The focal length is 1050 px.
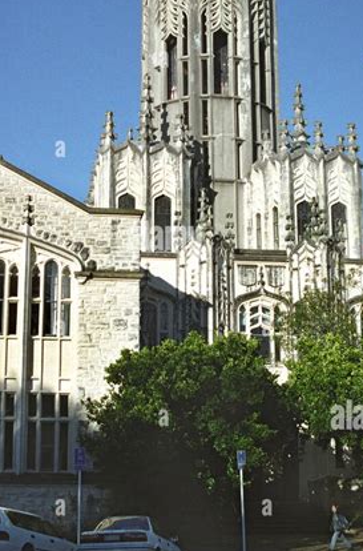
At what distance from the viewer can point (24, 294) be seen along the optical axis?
3377cm

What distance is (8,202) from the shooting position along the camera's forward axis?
1353 inches

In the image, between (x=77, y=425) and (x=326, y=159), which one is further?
(x=326, y=159)

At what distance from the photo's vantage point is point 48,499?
32.3 metres

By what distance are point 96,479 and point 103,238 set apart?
7787 mm

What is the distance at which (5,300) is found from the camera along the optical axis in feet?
111

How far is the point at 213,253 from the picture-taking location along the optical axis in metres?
46.7

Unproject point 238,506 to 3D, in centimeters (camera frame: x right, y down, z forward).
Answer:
(178, 720, 3297)

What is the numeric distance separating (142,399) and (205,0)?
42442 mm

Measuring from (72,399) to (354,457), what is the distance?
9.17 m

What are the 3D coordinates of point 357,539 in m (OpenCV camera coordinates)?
(5.31, 7.99, 32.02)

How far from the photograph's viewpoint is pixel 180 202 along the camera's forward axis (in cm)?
5568

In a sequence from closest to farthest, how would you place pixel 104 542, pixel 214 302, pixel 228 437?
pixel 104 542, pixel 228 437, pixel 214 302

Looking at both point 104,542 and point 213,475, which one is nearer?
point 104,542

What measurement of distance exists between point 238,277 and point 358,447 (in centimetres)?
1593

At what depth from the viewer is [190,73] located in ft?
218

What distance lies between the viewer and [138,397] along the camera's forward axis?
31045 millimetres

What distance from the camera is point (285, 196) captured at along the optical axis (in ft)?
191

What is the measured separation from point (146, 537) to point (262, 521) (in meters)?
14.2

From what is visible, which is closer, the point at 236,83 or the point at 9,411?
the point at 9,411

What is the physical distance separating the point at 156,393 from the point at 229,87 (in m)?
38.7

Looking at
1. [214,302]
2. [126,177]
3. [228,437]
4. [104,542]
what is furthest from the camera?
[126,177]

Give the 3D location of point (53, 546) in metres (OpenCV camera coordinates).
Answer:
(-2.66, 5.64, 21.95)
